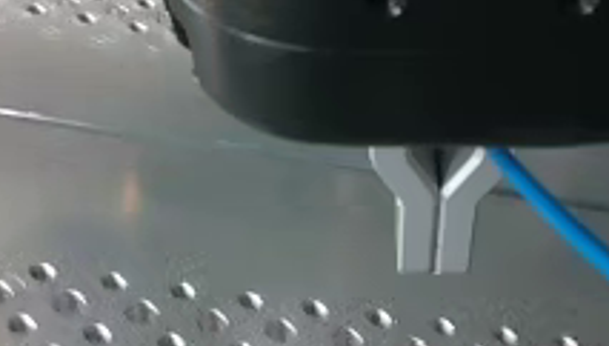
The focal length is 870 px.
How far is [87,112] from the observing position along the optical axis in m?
0.319

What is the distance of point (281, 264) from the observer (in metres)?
0.275

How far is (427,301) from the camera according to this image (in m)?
0.272

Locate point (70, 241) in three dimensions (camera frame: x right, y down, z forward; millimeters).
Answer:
(-71, 21, 270)

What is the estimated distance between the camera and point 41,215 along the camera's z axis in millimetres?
277

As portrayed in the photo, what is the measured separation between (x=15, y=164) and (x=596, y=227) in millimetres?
203

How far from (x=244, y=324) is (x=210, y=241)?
0.115 feet

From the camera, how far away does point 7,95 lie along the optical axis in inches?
12.60

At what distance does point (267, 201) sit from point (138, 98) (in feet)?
0.229

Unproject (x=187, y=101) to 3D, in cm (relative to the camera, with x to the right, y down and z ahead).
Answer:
(-4.4, -2.7, 33.3)

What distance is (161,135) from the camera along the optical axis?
31.5cm

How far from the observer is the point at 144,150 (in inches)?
12.14

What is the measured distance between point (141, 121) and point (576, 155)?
17.0cm

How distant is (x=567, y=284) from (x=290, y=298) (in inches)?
3.78

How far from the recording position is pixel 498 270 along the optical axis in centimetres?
28.7

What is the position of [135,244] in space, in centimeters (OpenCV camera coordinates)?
(-5.2, 2.2, 27.3)

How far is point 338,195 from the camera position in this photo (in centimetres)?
30.5
